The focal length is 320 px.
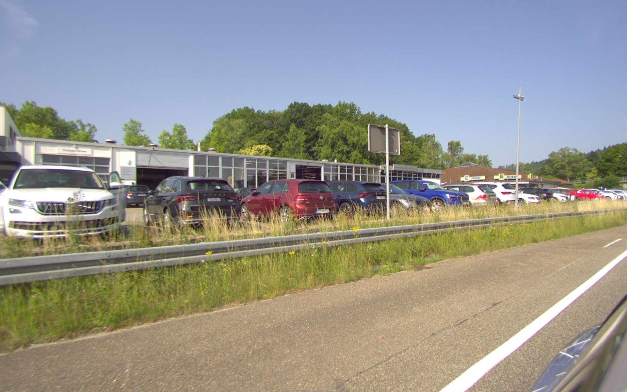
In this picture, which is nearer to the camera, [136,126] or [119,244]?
[119,244]

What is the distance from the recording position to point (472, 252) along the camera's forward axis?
29.1 ft

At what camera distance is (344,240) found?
23.4 feet

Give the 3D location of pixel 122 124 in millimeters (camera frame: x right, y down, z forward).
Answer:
(-41173, -14491, 71671)

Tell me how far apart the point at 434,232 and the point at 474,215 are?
10.6ft

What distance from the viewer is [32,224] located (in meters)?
5.10

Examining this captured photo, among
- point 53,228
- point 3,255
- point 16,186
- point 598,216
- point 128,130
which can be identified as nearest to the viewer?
point 3,255

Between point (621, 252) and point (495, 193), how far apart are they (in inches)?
305

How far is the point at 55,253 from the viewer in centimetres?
470

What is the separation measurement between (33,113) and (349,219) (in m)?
76.8

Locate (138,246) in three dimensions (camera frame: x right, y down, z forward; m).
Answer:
(-2.72, 0.83, 5.16)

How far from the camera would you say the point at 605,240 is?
11078mm

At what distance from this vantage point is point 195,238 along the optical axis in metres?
6.10

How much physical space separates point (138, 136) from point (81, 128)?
1083 centimetres

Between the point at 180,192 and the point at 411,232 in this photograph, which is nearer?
the point at 180,192

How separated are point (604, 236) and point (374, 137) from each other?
10.0 metres

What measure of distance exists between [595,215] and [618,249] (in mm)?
8815

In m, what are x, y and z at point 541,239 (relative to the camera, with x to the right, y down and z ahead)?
(8.10, 1.58, 11.32)

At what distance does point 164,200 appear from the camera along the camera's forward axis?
8.47 m

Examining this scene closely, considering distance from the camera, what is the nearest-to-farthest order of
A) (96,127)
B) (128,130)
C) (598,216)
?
(598,216) → (96,127) → (128,130)

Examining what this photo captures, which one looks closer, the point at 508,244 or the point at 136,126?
the point at 508,244

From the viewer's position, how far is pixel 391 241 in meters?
8.12

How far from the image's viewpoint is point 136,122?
7114 centimetres
